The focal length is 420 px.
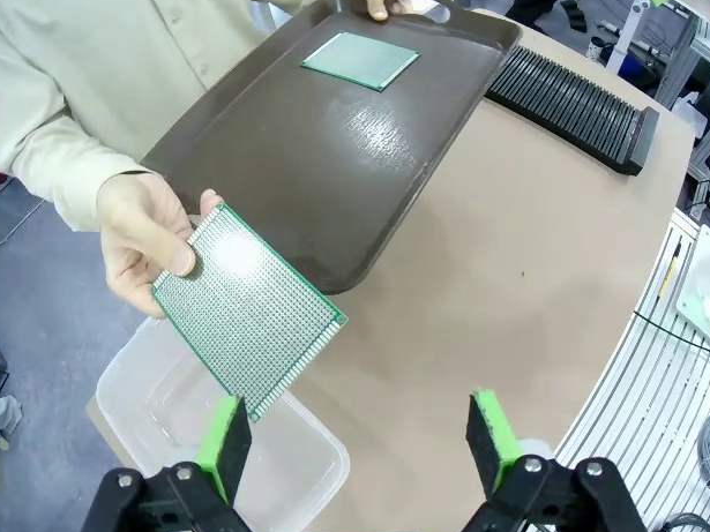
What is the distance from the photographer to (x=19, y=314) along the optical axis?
1644 mm

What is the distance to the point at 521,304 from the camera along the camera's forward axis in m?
0.57

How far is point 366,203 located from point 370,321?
0.24 meters

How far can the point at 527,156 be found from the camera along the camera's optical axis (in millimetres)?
670

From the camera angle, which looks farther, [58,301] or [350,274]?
[58,301]

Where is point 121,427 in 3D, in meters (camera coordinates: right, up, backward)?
(-0.314, -0.215, -0.469)

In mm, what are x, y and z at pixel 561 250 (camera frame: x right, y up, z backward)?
(324, 25, -598)

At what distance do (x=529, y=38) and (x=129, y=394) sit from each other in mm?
1052

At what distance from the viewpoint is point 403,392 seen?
54.3 cm

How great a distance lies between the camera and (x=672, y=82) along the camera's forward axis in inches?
52.49

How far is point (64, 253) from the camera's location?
5.711 ft

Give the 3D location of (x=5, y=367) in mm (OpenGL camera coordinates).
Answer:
(-1760, -499, -1509)

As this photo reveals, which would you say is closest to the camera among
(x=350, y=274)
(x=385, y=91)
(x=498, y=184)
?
(x=350, y=274)

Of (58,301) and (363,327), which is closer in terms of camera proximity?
(363,327)

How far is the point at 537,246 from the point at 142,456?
0.64 meters

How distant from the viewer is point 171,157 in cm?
44.3

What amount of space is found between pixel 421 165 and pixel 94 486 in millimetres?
1802

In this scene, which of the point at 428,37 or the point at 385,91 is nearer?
the point at 385,91

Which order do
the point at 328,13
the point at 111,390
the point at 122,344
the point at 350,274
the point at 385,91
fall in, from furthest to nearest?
the point at 122,344, the point at 328,13, the point at 111,390, the point at 385,91, the point at 350,274

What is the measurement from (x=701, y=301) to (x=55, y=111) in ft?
3.80

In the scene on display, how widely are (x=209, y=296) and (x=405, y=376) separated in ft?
1.11

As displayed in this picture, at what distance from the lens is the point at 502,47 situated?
18.30 inches

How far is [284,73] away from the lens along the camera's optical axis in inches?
19.51
